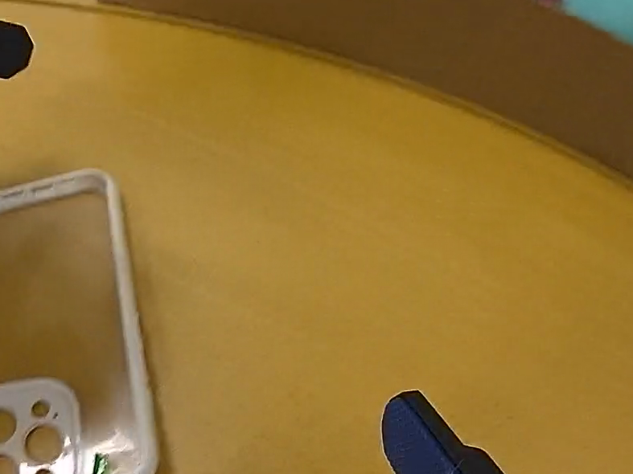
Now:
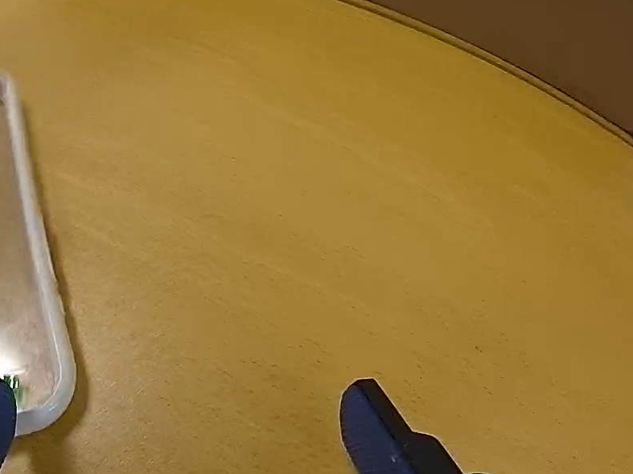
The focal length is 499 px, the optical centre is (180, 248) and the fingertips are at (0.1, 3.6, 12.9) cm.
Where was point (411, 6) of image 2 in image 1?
[452, 87]
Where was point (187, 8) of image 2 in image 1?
[248, 94]
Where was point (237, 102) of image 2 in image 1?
[297, 191]
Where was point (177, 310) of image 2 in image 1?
[247, 395]
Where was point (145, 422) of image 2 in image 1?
out of view
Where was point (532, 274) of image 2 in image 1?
[562, 342]
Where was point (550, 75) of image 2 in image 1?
[582, 145]
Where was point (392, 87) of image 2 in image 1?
[435, 170]
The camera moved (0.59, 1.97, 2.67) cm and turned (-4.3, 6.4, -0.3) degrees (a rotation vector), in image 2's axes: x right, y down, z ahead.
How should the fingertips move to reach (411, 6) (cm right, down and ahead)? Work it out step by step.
In image 1: (452, 87)
Lens distortion: too large to triangulate
Depth ≈ 21.5 cm
Right of the camera ≈ 11.9 cm
Down from the camera ≈ -12.5 cm
From the fingertips = (right, down, depth) - fingertips = (11.9, -12.5, 21.5) - (0.1, 3.6, 12.9) = (11.8, -16.1, 8.6) cm
Would the fingertips close on that exact spot? no
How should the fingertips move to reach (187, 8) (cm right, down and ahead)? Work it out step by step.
In image 1: (248, 94)
Lens distortion: too large to triangulate
Depth ≈ 23.1 cm
Right of the camera ≈ 0.3 cm
Down from the camera ≈ -12.1 cm
From the fingertips = (right, down, depth) - fingertips = (0.3, -12.1, 23.1) - (0.1, 3.6, 12.9) = (0.2, -15.7, 10.2) cm
Would the fingertips close on that exact spot? no
